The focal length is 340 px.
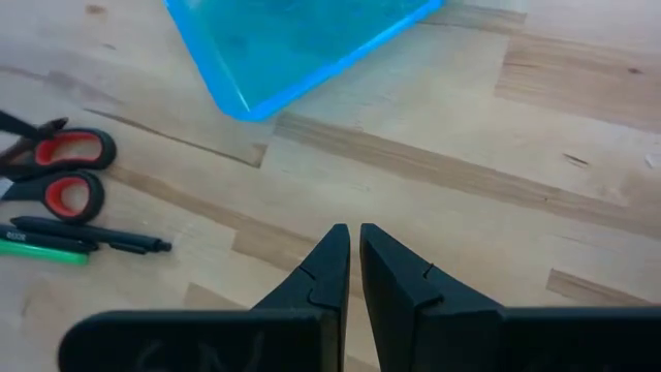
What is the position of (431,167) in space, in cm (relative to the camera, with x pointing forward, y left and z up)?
(20.6, -6.2, 1.1)

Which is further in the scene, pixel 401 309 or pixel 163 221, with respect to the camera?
pixel 163 221

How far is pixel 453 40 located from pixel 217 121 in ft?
0.556

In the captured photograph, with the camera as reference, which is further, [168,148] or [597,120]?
[168,148]

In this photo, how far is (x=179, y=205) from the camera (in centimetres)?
23.8

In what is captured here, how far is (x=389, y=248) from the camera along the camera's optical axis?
0.086 m

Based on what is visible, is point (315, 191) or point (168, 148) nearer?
point (315, 191)

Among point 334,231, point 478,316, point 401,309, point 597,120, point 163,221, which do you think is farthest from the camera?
point 163,221

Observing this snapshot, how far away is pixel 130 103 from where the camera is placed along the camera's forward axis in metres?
0.260

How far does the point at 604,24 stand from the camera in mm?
198

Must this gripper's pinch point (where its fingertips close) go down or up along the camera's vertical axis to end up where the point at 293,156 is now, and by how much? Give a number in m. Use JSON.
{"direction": "up", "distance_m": 0.038}

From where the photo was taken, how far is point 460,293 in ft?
0.210

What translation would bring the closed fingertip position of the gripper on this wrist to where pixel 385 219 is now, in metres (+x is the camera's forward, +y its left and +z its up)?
(0.098, -0.024, -0.002)

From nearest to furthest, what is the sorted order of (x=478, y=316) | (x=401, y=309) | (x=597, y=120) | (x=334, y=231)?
(x=478, y=316) → (x=401, y=309) → (x=334, y=231) → (x=597, y=120)

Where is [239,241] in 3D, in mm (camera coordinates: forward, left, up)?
(225, 61, -37)

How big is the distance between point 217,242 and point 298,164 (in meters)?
0.077

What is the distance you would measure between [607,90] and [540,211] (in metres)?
0.080

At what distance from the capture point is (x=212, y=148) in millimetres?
239

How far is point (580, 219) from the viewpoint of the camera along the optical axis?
0.185m

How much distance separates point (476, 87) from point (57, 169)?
1.024 feet

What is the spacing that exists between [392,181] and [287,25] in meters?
0.135

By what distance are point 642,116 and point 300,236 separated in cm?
20.9

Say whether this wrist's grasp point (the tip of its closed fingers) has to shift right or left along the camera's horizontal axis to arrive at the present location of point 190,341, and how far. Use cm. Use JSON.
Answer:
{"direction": "left", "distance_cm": 2.5}

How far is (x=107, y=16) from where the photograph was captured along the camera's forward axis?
0.911 ft

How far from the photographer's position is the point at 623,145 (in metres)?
0.186

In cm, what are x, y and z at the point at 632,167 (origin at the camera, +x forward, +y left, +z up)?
(18.4, -16.7, 1.0)

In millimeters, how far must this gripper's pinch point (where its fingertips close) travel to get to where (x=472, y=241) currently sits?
113
